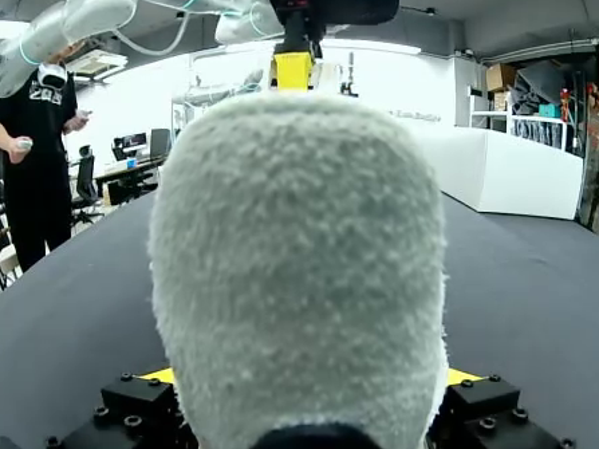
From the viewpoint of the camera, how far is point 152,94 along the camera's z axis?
4210 mm

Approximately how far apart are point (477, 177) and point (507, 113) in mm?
3989

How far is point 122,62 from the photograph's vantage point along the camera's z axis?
365.2 centimetres

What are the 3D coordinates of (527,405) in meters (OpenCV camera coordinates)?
(0.117, 0.087, 0.085)

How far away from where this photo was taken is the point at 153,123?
14.250ft

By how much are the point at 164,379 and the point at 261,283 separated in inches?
2.38

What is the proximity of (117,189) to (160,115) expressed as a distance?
159.0 centimetres

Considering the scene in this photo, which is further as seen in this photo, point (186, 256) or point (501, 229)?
point (501, 229)

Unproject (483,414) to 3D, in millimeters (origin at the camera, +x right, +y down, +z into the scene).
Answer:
(51, 51, 52)

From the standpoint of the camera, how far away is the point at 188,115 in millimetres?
1893

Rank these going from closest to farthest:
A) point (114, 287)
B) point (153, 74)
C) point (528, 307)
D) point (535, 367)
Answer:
point (535, 367) → point (528, 307) → point (114, 287) → point (153, 74)

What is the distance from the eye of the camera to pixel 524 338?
132mm

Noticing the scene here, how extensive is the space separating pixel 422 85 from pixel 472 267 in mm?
4798

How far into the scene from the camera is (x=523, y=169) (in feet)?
1.232

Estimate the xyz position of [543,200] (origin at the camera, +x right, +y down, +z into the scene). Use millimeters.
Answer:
(465, -66, 391)

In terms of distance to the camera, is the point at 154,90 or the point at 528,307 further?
the point at 154,90

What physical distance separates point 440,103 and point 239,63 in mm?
3554

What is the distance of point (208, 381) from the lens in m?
0.052

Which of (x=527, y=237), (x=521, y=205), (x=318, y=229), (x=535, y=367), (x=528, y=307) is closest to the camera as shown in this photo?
(x=318, y=229)

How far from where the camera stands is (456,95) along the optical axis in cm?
387.3

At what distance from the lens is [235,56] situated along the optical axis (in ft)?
6.093

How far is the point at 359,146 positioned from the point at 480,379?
0.265 ft
